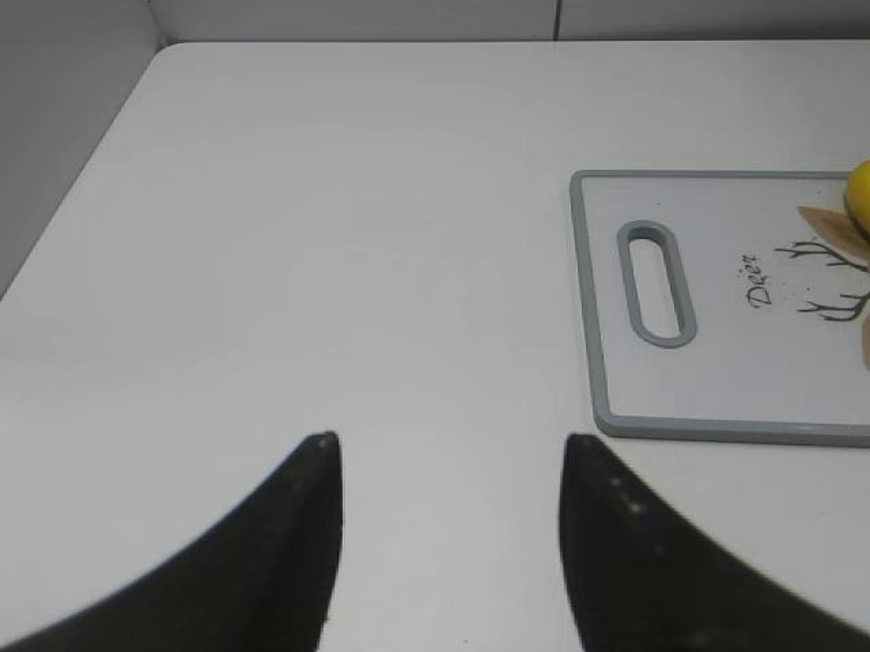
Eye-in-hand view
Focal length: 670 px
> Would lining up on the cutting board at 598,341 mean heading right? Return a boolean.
True
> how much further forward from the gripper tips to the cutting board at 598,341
27.6 cm.
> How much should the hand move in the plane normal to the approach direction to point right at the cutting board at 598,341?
9.5 cm to the right / 9.2 cm down.
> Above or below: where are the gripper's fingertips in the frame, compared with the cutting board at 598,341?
Below.
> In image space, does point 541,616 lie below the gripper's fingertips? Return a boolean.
True.
